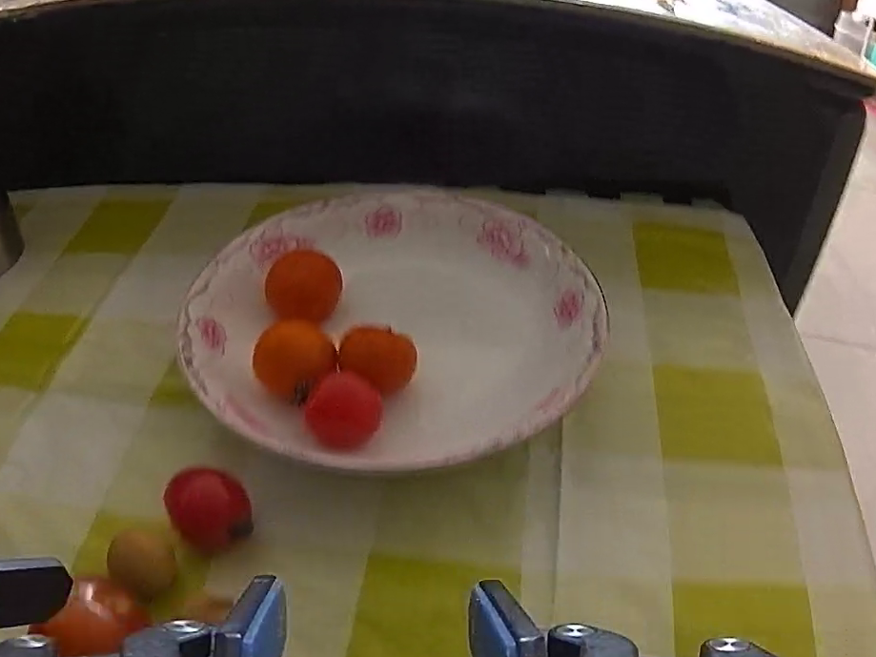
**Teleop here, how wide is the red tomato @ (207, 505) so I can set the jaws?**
~0.029 m

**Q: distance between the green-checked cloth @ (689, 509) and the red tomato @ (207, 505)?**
~0.178 m

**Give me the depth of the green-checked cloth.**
~0.250 m

